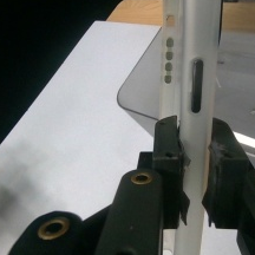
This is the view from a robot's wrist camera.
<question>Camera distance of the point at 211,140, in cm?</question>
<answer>approximately 8.5cm</answer>
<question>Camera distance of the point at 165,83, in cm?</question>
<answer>approximately 18.4cm</answer>
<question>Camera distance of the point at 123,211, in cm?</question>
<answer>approximately 6.1cm</answer>
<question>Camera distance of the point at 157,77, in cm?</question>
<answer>approximately 32.0cm</answer>
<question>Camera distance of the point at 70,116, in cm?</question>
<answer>approximately 47.6cm</answer>
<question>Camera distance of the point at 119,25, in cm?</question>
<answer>approximately 53.6cm</answer>
